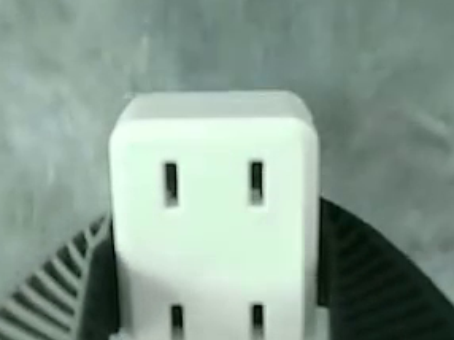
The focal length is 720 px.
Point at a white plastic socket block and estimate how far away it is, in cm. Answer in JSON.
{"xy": [216, 181], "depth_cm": 10.1}
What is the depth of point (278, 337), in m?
0.107
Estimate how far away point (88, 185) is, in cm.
15.0
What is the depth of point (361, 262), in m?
0.105
